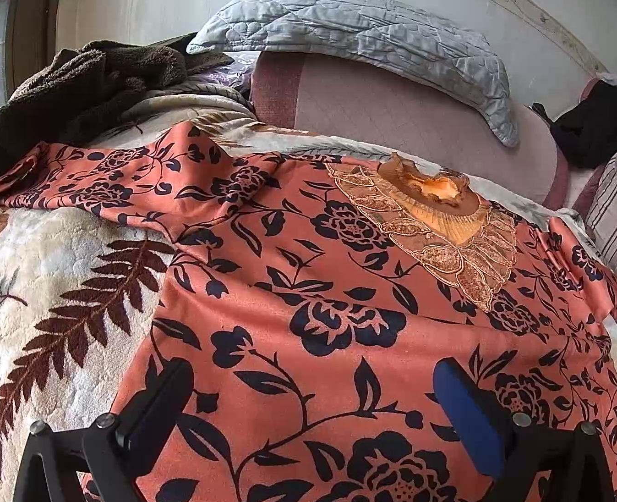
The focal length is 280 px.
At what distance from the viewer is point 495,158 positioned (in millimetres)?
482

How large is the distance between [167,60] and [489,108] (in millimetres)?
624

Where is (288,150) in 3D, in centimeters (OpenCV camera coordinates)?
(-2.8, -14.2, 37.8)

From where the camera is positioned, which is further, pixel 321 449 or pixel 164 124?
pixel 164 124

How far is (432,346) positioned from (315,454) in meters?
0.093

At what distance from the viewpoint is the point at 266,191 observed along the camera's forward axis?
0.902 ft

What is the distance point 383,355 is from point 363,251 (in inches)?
3.99

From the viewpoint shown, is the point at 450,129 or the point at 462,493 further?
the point at 450,129

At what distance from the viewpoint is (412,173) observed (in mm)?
358

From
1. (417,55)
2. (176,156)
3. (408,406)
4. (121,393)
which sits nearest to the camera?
(121,393)

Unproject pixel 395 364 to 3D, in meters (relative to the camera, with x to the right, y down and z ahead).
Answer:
(0.051, 0.065, 0.148)

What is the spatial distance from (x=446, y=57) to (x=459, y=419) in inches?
20.39

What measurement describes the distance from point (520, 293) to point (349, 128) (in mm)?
409

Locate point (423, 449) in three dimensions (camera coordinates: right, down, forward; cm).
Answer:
(6.1, 10.1, 11.0)

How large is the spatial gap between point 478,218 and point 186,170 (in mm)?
349

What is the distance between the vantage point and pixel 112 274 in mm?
170

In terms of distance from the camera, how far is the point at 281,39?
1.209 feet

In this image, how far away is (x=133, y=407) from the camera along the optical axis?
0.066 metres

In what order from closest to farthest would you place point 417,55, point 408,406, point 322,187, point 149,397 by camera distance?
point 149,397 → point 408,406 → point 322,187 → point 417,55

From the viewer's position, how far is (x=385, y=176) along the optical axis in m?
0.337

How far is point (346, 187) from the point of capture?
305 millimetres

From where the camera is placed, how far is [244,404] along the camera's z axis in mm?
124

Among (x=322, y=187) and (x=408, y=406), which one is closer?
(x=408, y=406)
